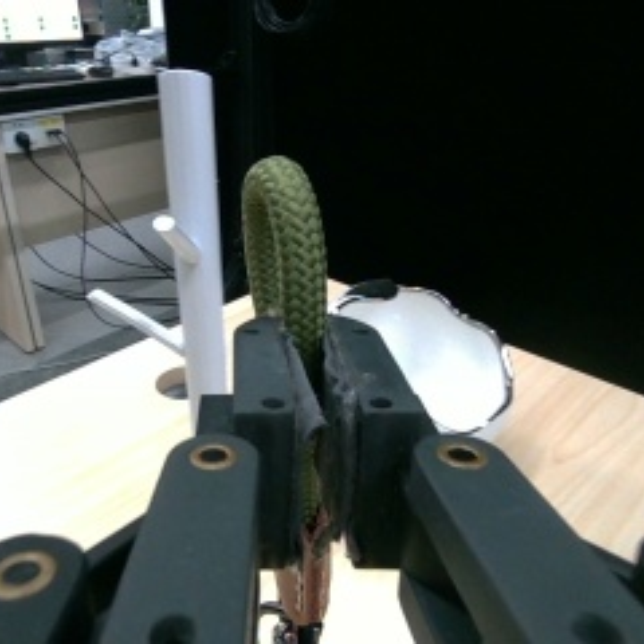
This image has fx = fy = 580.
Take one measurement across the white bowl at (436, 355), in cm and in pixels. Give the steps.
Actual span ≈ 9.8 cm
Opposite edges: (390, 296), (498, 415)
Span in pixels = √((498 − 390)² + (415 − 296)²) = 161 px
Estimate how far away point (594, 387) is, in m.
0.470
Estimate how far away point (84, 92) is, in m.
1.296
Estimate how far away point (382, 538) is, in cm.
8.3
